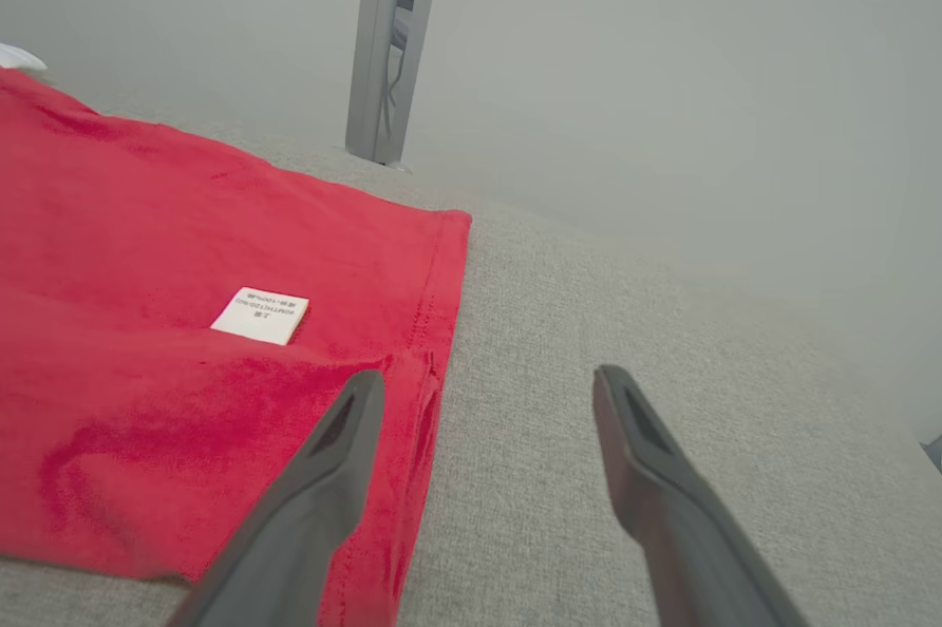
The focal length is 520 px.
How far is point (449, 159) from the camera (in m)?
0.626
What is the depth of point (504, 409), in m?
0.202
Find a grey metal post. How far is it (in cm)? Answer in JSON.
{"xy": [387, 31], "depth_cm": 54.9}
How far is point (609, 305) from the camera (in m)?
0.289
